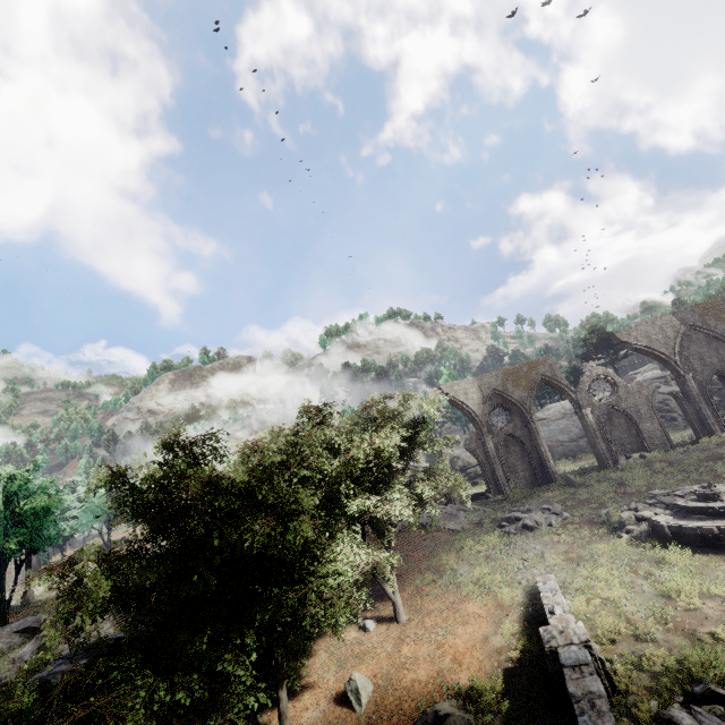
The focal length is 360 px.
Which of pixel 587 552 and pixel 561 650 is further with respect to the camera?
pixel 587 552

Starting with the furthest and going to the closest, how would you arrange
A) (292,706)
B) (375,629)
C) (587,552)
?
(587,552) > (375,629) > (292,706)

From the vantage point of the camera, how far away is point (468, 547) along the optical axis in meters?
20.5

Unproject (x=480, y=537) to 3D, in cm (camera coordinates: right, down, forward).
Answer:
(706, 1044, 2162)

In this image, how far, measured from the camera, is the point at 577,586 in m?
15.0

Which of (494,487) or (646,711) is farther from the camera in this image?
(494,487)

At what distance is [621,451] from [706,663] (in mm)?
21121

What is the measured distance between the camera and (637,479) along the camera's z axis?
23.1 metres

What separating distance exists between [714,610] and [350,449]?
43.0 ft

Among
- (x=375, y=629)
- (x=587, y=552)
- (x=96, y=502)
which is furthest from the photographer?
(x=96, y=502)

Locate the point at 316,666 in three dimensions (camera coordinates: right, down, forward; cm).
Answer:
(-183, 1211, 1443)

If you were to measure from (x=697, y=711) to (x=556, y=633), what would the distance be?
3.19 meters

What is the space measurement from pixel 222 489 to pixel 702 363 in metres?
35.6

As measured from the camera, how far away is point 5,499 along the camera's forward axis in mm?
27234

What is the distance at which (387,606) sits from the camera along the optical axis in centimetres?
1719

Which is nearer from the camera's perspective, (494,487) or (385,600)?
(385,600)

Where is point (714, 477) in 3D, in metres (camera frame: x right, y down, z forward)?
(19.91, 6.51, 20.52)

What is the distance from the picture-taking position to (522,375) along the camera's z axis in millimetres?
30531

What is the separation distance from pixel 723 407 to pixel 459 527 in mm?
34784

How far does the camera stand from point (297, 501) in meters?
8.95

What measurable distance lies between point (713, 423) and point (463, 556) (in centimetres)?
2239

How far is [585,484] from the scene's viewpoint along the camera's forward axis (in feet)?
83.9

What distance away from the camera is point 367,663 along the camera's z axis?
45.5 ft
